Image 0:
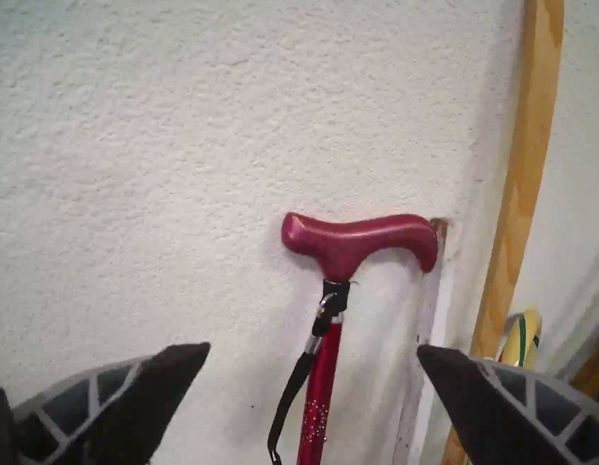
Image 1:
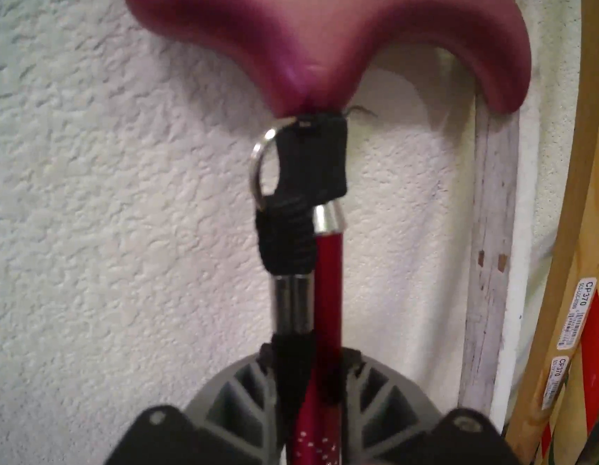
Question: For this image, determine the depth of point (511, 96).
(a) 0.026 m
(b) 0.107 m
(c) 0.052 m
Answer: b

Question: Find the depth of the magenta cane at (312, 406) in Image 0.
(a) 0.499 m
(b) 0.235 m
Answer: b

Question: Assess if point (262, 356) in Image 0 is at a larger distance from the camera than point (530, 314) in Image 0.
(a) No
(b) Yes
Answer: a

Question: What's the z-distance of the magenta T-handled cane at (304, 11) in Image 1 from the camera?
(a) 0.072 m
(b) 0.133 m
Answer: a

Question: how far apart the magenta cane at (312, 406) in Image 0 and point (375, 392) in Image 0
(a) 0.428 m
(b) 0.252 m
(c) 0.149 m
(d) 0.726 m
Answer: c

